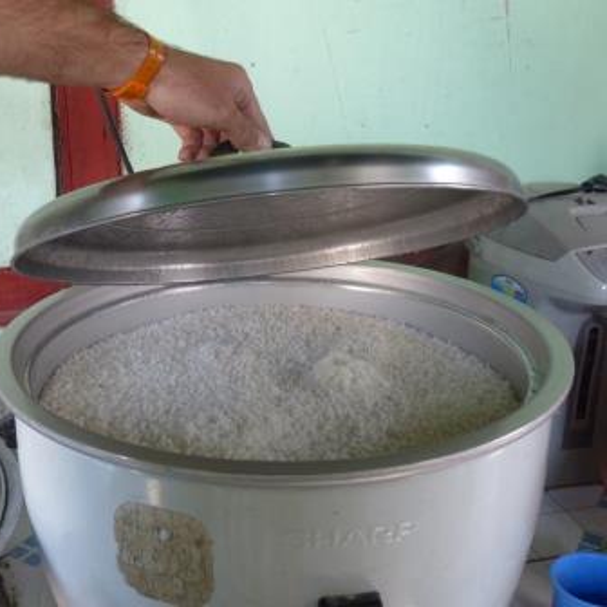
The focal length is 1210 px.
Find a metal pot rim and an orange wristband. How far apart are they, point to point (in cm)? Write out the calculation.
Metal pot rim: pixel (311, 468), depth ≈ 89.7 cm
Orange wristband: pixel (143, 73), depth ≈ 107.7 cm
Difference in the image plane ≈ 35.4 cm
Depth difference = 107.7 - 89.7 = 18.0 cm
Distance = √(difference in the image plane² + depth difference²) = √(35.4² + 18.0²) = 39.7 cm
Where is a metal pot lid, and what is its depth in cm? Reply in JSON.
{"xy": [266, 215], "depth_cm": 106.0}
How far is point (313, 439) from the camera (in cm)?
107.8
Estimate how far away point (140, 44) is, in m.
1.071
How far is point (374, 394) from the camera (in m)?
1.174
